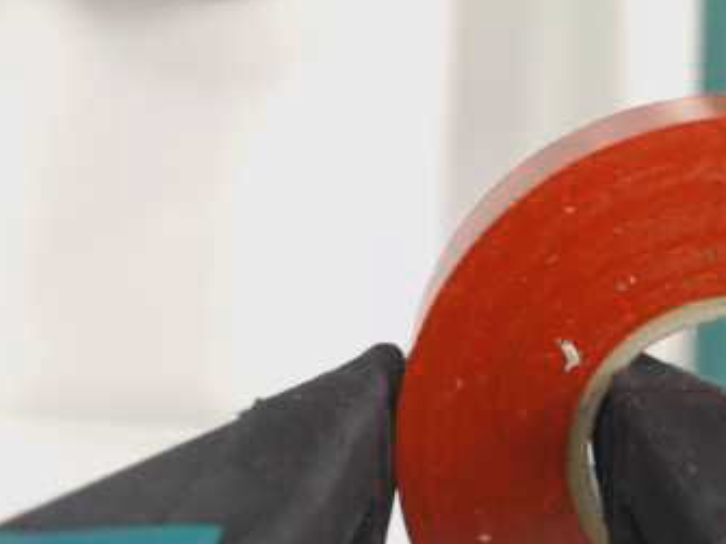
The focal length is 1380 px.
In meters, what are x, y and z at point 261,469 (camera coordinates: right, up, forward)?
(-0.008, -0.016, 0.111)

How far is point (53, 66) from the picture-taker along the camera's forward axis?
255mm

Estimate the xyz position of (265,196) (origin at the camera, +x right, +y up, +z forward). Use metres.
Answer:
(-0.017, 0.013, 0.247)

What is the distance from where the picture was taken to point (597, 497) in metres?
0.134

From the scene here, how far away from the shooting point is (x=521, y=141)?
0.803ft

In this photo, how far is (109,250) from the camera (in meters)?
0.251

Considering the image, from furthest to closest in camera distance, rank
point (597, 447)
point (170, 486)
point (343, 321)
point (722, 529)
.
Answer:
point (343, 321)
point (597, 447)
point (170, 486)
point (722, 529)

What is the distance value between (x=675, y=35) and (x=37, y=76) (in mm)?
117

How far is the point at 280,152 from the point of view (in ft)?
0.815

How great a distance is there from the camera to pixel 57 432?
252mm

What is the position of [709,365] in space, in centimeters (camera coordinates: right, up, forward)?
(6.1, -1.6, 23.8)

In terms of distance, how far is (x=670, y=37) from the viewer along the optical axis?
0.671ft

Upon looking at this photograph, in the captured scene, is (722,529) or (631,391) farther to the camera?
(631,391)

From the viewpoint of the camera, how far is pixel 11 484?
0.252 m

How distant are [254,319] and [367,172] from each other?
33mm

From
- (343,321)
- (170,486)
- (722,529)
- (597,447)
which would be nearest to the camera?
(722,529)

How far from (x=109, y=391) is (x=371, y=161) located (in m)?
0.062

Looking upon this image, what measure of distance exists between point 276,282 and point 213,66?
0.134 ft

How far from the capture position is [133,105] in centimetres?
25.3

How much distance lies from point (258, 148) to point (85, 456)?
0.208ft

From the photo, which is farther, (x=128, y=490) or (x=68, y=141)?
(x=68, y=141)

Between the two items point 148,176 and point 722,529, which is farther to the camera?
point 148,176

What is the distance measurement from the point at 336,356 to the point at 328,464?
0.133 meters
